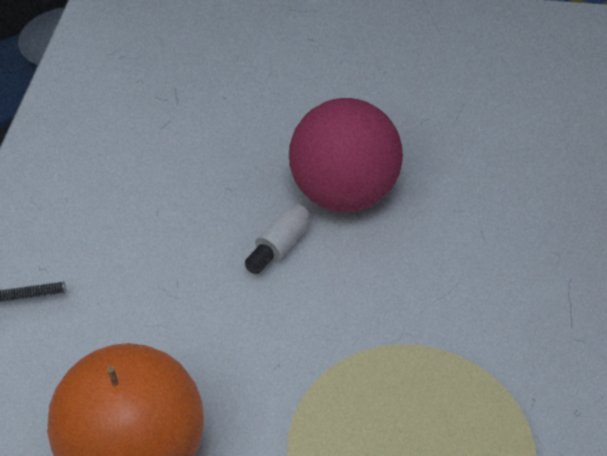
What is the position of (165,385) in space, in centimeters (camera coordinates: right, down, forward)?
(-5.3, 6.0, 37.3)

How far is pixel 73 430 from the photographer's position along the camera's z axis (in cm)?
36.4

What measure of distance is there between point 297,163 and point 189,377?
0.129 metres

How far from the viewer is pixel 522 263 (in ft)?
1.558

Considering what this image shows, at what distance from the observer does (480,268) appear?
473 mm

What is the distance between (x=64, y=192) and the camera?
50.9 cm

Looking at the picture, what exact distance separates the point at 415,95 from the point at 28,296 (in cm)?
24.1

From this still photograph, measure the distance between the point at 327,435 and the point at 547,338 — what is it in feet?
0.374

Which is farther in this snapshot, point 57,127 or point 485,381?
point 57,127

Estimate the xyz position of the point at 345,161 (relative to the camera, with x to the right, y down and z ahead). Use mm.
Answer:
(20, -31, 456)

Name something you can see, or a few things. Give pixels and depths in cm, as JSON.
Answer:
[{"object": "plug", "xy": [278, 237], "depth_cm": 46.9}]

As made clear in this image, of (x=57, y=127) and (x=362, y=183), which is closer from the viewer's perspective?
(x=362, y=183)

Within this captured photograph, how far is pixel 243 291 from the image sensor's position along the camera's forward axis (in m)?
0.466

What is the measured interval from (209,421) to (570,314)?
0.573 feet

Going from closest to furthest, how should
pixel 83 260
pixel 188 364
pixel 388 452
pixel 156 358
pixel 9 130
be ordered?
pixel 156 358 → pixel 388 452 → pixel 188 364 → pixel 83 260 → pixel 9 130

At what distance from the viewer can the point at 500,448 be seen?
407 millimetres

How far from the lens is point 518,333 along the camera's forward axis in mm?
449

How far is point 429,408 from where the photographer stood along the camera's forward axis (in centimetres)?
42.0
